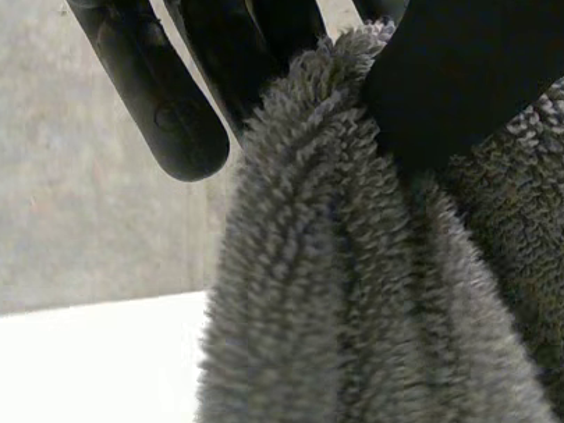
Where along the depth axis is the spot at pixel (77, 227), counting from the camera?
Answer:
62.6 cm
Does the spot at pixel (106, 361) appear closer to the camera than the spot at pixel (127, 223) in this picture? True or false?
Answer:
true
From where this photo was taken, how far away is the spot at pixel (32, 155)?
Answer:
59.2 cm
